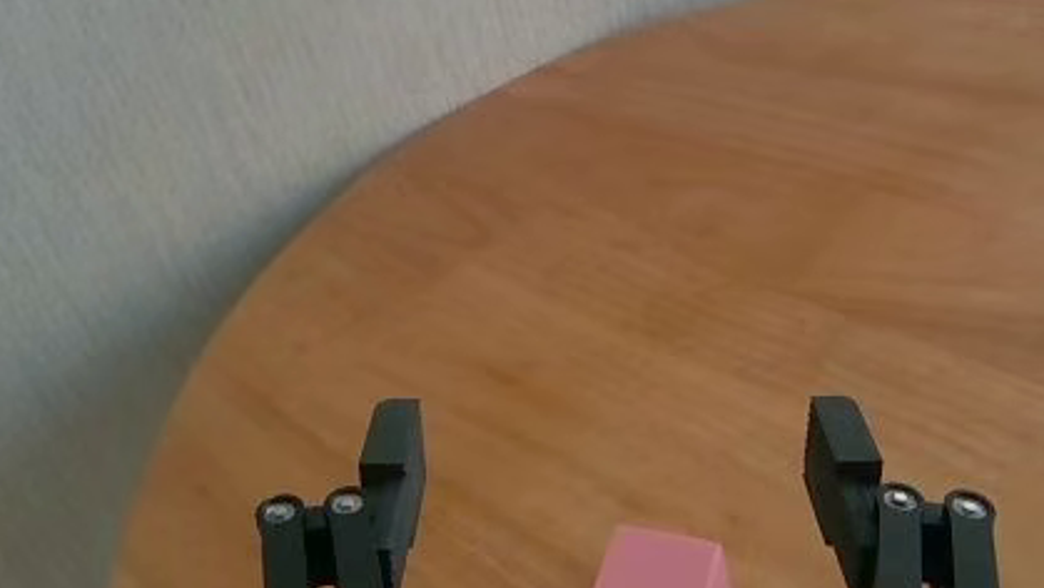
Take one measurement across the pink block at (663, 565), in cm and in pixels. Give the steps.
True size: about 3.3 cm
Edge pixels: (601, 565), (726, 565)
Size in the image = 726 - 601 = 125 px
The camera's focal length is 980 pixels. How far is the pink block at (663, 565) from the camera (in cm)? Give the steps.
Distance = focal length * true size / size in the image = 980 * 3.3 / 125 = 25.9 cm
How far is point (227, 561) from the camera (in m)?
0.329
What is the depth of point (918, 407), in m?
0.320
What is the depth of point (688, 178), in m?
0.460
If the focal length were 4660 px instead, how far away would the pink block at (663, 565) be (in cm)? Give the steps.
Distance = focal length * true size / size in the image = 4660 * 3.3 / 125 = 123.0 cm
